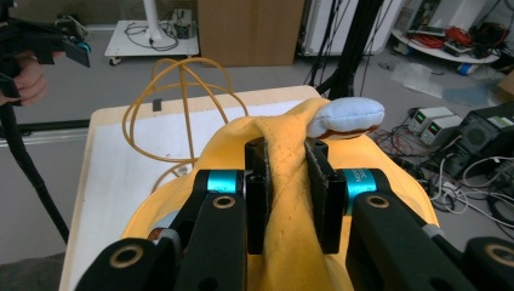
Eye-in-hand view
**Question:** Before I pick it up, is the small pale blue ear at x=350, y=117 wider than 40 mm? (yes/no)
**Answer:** No.

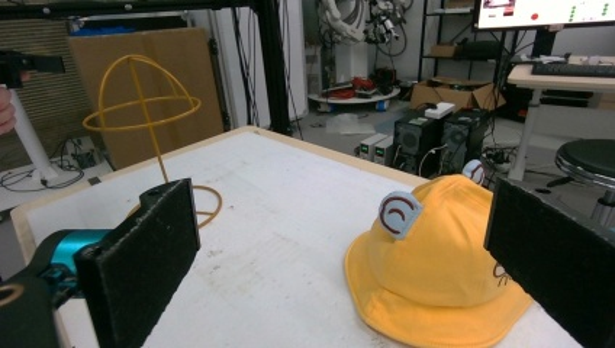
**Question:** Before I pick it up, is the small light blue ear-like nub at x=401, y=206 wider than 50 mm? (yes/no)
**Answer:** No.

